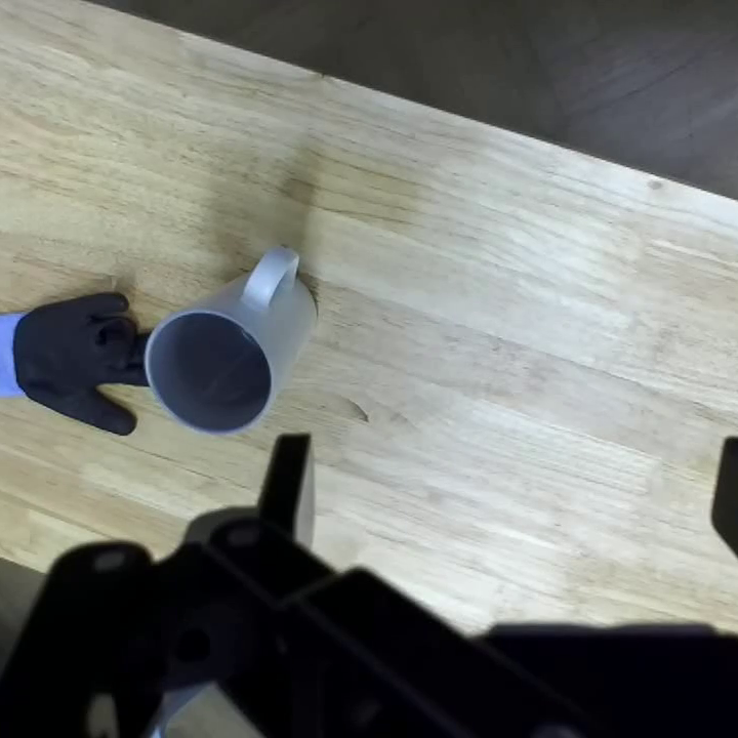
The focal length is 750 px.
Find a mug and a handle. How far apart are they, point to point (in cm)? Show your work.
Mug: pixel (226, 344), depth ≈ 55.9 cm
Handle: pixel (272, 278), depth ≈ 45.6 cm
Offset in the image plane ≈ 6.1 cm
Depth offset = 55.9 − 45.6 = 10.3 cm
Straight-line distance = √(offset in the image plane² + depth offset²) = √(6.1² + 10.3²) = 12.0 cm
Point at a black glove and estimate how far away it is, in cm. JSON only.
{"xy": [80, 344], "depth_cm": 60.1}
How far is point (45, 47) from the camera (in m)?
0.53
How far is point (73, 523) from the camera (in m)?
0.70
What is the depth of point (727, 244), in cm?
49.6
